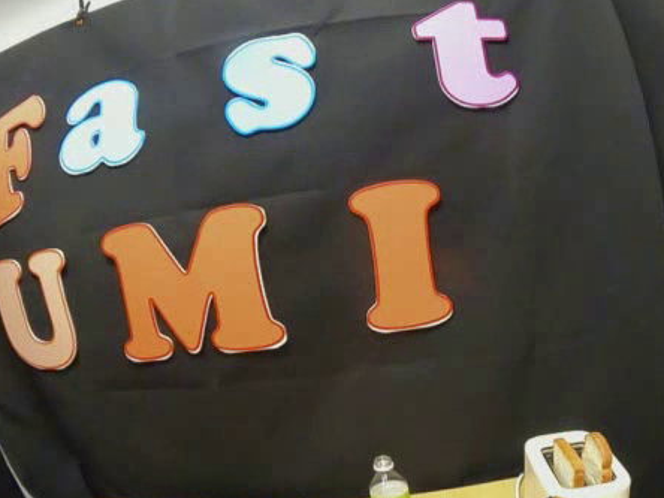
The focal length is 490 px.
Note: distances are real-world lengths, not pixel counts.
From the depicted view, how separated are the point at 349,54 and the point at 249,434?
2.927ft

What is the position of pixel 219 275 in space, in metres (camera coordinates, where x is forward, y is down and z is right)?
(0.910, 0.055, -0.221)

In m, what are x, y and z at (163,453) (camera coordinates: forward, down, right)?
(0.942, 0.504, -0.403)

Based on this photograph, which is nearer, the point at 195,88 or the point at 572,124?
the point at 572,124

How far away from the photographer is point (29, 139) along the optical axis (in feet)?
3.215

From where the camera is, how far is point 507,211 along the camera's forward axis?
847 mm

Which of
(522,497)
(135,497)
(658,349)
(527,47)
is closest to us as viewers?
(522,497)

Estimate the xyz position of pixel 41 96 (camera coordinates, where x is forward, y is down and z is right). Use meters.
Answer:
(0.981, -0.445, -0.749)

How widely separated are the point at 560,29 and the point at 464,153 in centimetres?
39.5

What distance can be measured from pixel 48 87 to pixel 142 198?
47.9 centimetres

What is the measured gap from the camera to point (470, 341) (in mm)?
853

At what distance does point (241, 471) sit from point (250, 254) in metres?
0.524

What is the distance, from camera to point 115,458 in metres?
0.970

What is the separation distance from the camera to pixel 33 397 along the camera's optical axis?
1.039m

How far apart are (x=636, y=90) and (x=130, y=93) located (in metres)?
1.078

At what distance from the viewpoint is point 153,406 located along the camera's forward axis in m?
0.940

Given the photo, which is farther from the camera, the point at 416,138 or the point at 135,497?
the point at 135,497

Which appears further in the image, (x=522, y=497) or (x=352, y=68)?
(x=352, y=68)

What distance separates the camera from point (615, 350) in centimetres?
79.4

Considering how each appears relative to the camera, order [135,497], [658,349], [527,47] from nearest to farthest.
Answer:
[658,349], [527,47], [135,497]

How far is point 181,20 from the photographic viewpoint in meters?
0.936

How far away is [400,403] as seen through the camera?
869 millimetres

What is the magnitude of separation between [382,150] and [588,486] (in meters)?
0.723
